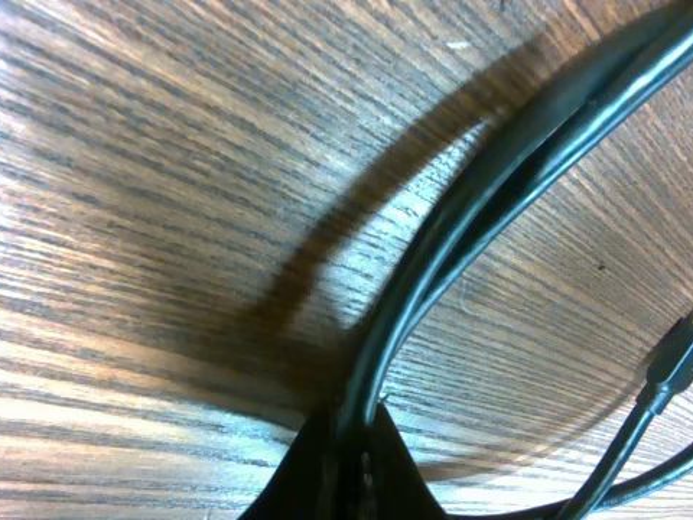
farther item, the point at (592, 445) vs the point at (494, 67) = the point at (592, 445)
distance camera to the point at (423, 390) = 4.1 in
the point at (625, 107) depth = 2.9 in
